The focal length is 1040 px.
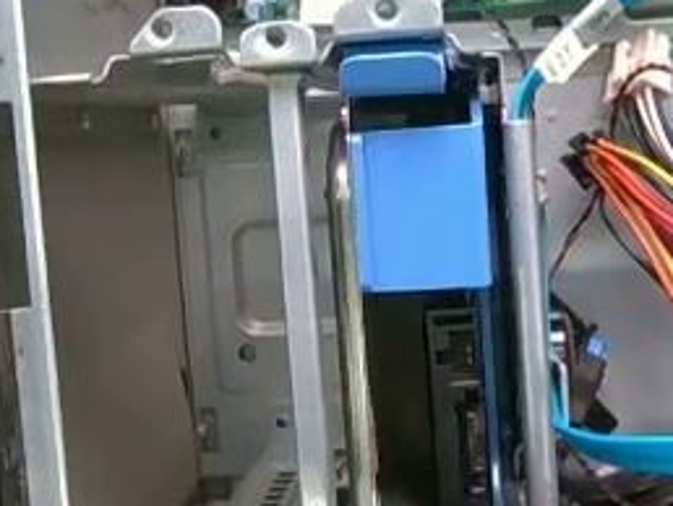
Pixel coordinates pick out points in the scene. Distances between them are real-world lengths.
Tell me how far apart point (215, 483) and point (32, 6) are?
0.166 meters

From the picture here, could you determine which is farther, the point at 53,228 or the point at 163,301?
the point at 163,301

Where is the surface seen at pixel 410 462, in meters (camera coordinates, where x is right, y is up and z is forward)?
(0.013, -0.036, 0.178)

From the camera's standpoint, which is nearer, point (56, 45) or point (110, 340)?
point (56, 45)

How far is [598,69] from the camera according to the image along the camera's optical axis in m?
0.308

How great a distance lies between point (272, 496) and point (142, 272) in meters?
0.074

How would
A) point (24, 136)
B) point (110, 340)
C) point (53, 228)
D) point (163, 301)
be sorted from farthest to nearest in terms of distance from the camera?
1. point (163, 301)
2. point (110, 340)
3. point (53, 228)
4. point (24, 136)

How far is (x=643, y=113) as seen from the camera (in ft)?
0.945

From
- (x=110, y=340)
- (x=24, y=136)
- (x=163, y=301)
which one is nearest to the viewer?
(x=24, y=136)

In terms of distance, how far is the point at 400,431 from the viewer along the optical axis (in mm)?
177

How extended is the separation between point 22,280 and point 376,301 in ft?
0.187

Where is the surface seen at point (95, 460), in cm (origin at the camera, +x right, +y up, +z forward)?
(-5.4, -4.7, 24.2)

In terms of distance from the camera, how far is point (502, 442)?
178mm

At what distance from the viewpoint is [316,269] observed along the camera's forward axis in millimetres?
180

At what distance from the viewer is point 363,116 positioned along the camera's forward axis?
16.7 centimetres

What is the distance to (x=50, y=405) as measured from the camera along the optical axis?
0.558ft

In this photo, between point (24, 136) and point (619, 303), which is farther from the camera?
point (619, 303)

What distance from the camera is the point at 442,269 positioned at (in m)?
0.169

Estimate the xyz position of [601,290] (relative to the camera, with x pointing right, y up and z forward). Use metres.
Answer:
(0.083, -0.012, 0.321)

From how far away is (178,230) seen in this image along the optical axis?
334 mm

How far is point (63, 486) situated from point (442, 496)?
6.2 centimetres

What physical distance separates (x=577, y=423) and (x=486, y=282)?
0.495 ft

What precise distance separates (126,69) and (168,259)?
0.478 ft
